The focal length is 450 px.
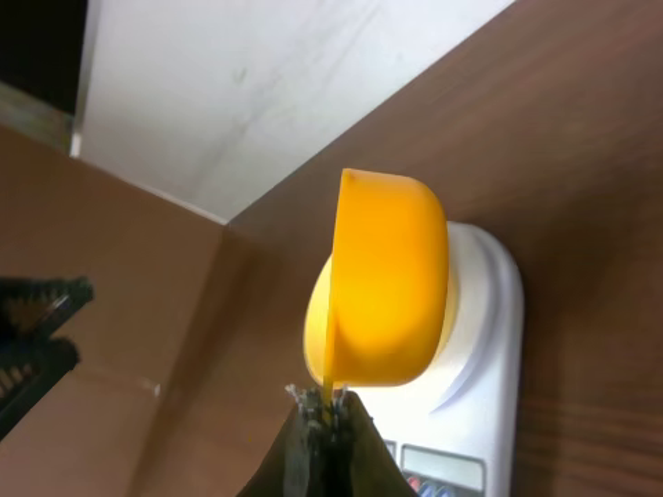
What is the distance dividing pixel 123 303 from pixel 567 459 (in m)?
0.918

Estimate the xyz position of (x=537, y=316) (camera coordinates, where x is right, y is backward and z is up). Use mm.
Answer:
(126, -272, -42)

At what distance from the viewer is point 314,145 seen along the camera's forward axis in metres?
0.744

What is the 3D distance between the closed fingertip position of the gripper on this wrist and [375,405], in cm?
23.4

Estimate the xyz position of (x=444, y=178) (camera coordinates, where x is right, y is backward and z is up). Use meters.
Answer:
(0.105, -0.417, 0.065)

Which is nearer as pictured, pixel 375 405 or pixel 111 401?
pixel 375 405

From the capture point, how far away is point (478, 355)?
0.259 metres

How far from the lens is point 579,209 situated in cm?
27.9

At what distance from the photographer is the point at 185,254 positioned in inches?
41.12

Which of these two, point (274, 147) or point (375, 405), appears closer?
point (375, 405)

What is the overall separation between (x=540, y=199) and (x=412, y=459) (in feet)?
0.635

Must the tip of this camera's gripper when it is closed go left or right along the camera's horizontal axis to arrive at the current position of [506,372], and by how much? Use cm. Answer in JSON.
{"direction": "right", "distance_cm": 9.8}

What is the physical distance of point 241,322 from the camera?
2.399 feet

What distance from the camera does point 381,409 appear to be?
1.016ft

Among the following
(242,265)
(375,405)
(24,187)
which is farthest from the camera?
(24,187)

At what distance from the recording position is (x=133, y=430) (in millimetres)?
896

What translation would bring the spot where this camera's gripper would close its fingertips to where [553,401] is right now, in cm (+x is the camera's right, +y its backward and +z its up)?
(12.0, -14.7, -4.8)

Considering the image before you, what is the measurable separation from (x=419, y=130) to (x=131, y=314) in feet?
2.435

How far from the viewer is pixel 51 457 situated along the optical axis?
2.701 feet

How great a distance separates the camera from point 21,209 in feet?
2.971

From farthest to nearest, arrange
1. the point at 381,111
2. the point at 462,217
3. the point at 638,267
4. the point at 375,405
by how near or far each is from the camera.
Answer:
the point at 381,111
the point at 462,217
the point at 375,405
the point at 638,267

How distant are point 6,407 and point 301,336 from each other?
34.0 centimetres

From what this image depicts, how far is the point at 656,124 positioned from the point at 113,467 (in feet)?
3.259

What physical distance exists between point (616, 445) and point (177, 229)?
0.989 m

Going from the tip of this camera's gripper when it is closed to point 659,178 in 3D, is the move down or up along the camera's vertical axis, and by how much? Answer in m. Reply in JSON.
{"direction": "up", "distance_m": 0.073}

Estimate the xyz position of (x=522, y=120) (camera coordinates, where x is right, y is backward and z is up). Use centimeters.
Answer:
(15.5, -36.0, 10.3)

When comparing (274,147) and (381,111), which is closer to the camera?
(381,111)
